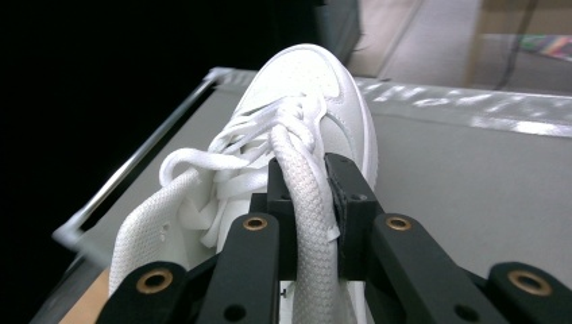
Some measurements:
Of the pair point (513, 119) and point (375, 251), the one farther out is point (513, 119).
The 3D distance between point (410, 269) and point (375, 251) comes to 1.4 cm.
Seen from the camera, of point (289, 34) and point (273, 270) the further one is point (289, 34).
In camera coordinates, point (429, 112) has a depth of 25.8 cm.
Along the camera's viewing axis, point (252, 238) is 6.7 cm out.
Point (410, 269) has a depth from the camera of 5.7 cm.
